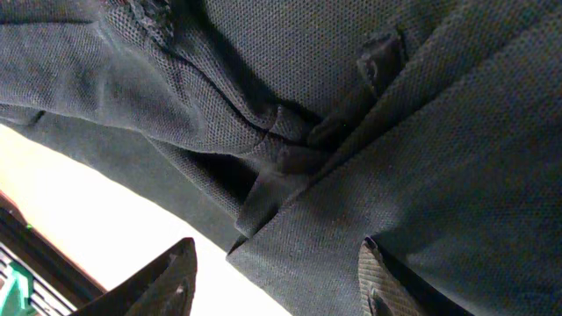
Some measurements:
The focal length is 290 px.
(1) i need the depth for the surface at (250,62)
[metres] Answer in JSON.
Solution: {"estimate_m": 0.081}
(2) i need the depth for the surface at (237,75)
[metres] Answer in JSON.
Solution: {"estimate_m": 0.082}
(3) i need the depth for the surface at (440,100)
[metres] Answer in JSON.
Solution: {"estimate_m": 0.064}
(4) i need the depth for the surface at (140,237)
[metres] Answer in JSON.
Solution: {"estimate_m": 0.186}
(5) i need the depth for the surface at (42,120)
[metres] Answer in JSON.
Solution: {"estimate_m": 0.143}
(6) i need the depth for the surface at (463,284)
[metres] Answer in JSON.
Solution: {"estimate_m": 0.087}
